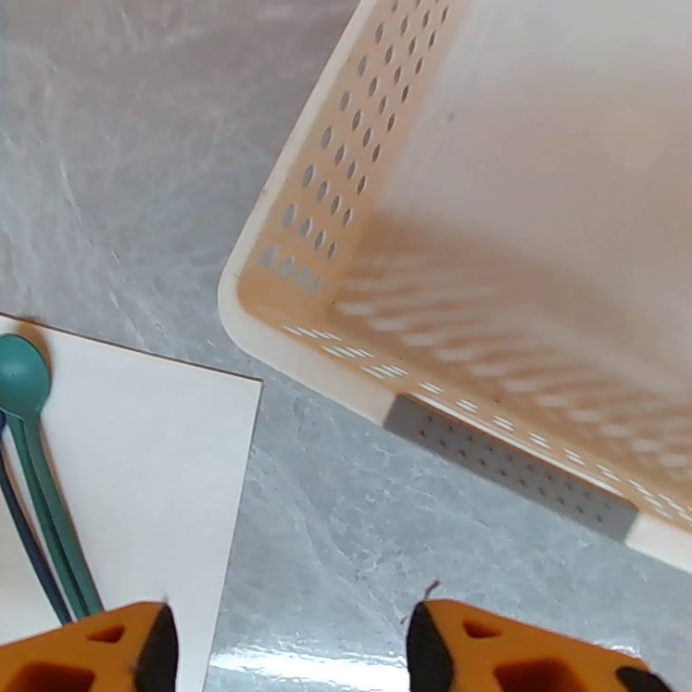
- If you ran np.fliplr on the photo, which side would the white paper napkin at pixel (148, 436) appear on, left or right?
- Right.
- Tapping the white perforated tray at pixel (560, 202) on its right edge sends it which way, away from the centre or toward the centre of the image?
- Toward the centre.
- Which way should the camera turn, right or left, for the spoon at pixel (17, 377) to leave the frame before whatever is at the centre of the current view does?
- Right.
